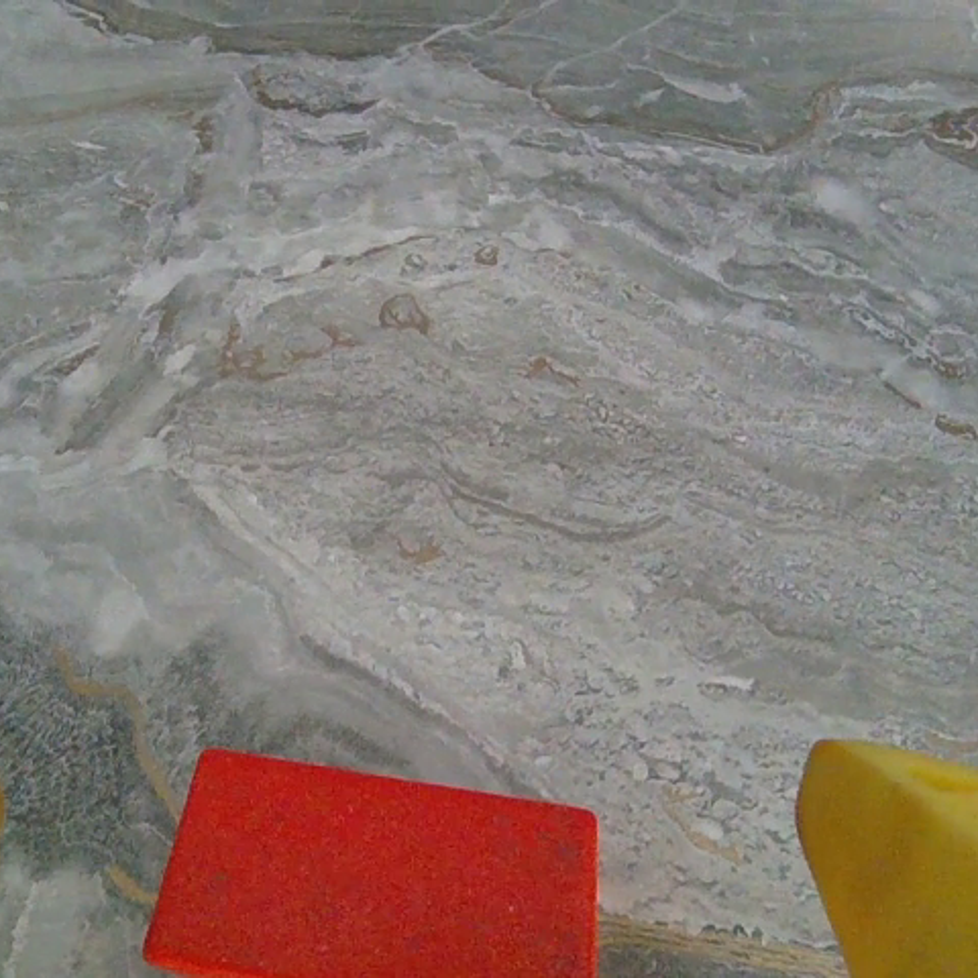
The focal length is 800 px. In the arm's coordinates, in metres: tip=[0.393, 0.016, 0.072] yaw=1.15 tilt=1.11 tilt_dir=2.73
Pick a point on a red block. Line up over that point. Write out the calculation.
Red block: pixel (310, 871)
Going straight down, the gripper lands at: (395, 847)
Offset right in the picture ≈ -0.012 m
Offset up in the picture ≈ -0.003 m
Picture right, in the arm's axes = (cos(yaw), sin(yaw)) = (cos(1.15), sin(1.15)) = (0.408, 0.913)
Picture up, in the arm's axes = (-sin(yaw), cos(yaw)) = (-0.913, 0.408)
Move = offset right × picture right + offset up × picture up = -0.012 × (0.408, 0.913) + (-0.003) × (-0.913, 0.408) = (-0.002, -0.012) m
New position = tip + move = (0.393, 0.016) + (-0.002, -0.012) = (0.391, 0.004) m
Length of the move = √((-0.002)² + (-0.012)²) = 0.012 m
Already lined up (within 0.02 m)? 0.012 < 0.02, so yes
